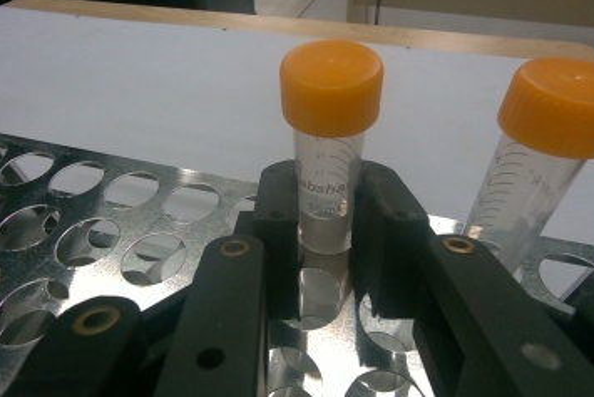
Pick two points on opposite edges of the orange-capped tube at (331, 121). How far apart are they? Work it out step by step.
Real size ≈ 5.4 cm
Opposite edges: (331, 41), (331, 253)
Size in the image = 253 - 41 = 212 px
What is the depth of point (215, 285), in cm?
6.3
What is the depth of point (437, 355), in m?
0.072
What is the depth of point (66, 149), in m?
0.144
